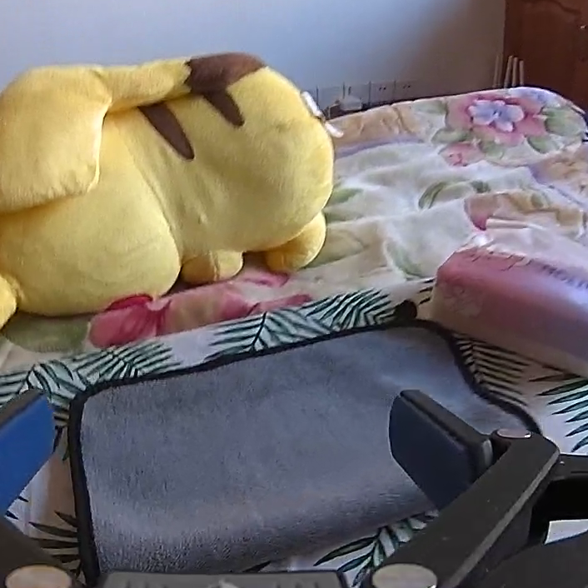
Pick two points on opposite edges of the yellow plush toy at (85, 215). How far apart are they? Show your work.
Physical size ≈ 23.1 cm
Edges: (39, 67), (113, 302)
Size in the image = √((113 - 39)² + (302 - 67)²) = 246 px
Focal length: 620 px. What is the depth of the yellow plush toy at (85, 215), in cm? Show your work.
Distance from the camera = focal length · physical size / size in the image = 620 · 23.1 / 246 = 58.2 cm
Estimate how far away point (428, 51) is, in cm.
171.5
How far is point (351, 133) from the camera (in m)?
0.903
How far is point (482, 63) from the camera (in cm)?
177.2
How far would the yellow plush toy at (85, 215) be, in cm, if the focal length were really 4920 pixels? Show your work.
Distance from the camera = focal length · physical size / size in the image = 4920 · 23.1 / 246 = 462.0 cm
